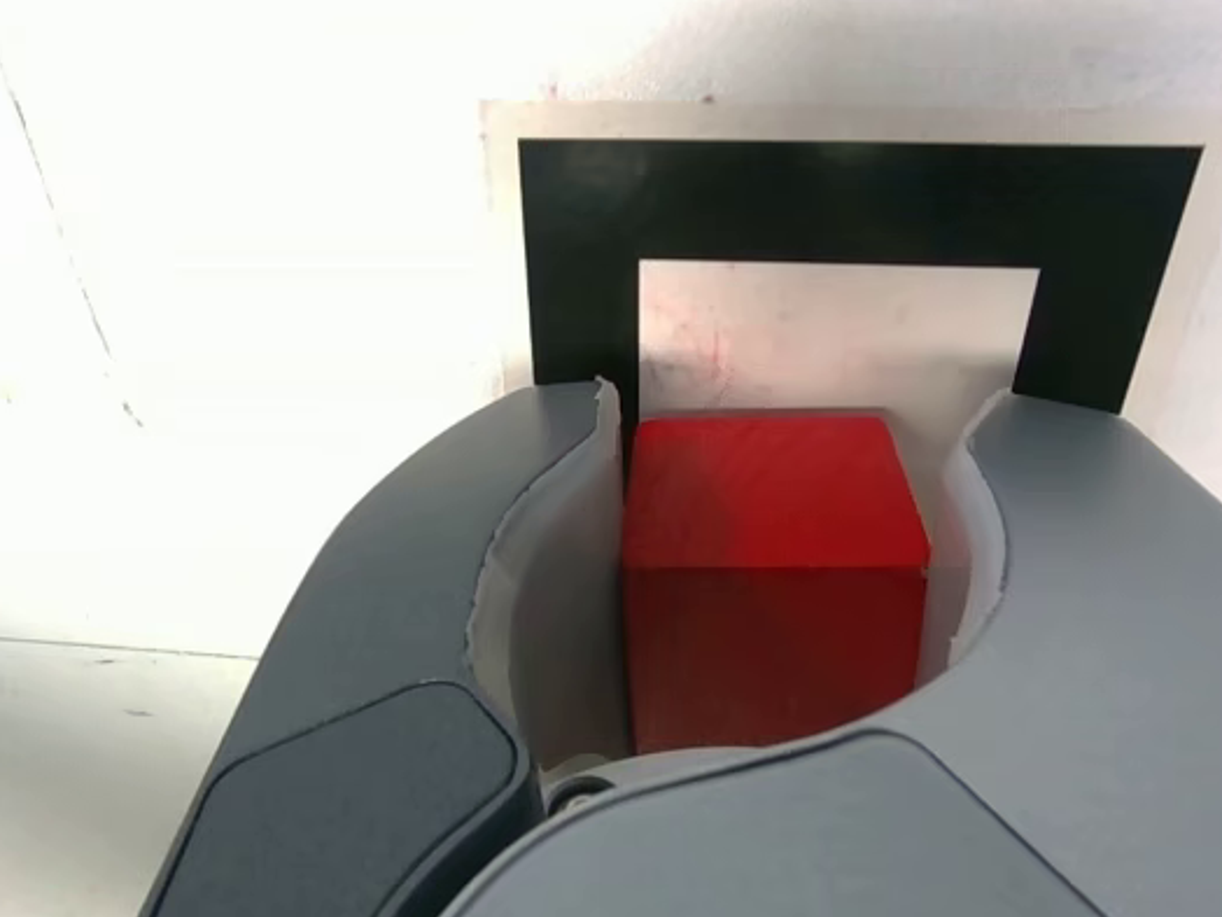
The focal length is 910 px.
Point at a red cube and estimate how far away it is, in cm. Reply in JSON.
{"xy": [775, 544], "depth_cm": 12.0}
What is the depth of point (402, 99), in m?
0.134
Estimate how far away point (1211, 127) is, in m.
0.125
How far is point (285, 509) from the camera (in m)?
0.177
